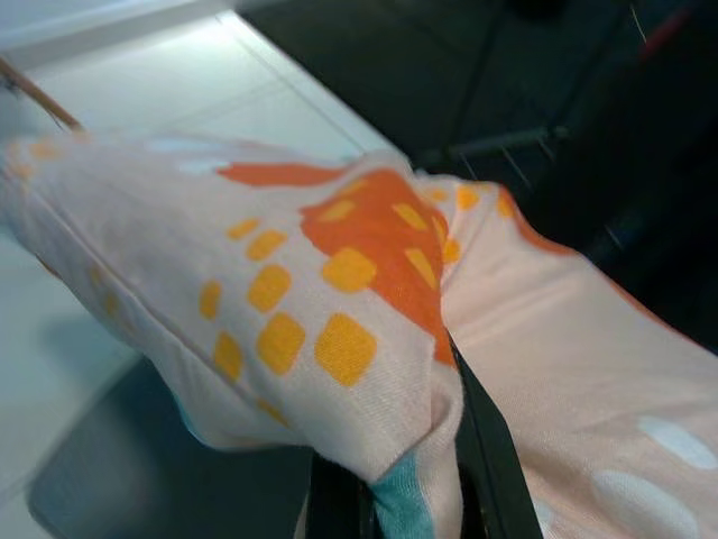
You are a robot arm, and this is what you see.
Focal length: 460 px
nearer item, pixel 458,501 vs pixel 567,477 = Pixel 458,501.
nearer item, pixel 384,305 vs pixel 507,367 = Pixel 384,305.
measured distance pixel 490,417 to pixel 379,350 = 27 mm.
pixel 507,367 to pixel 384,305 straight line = 72 mm.
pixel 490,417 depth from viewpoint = 75 mm.
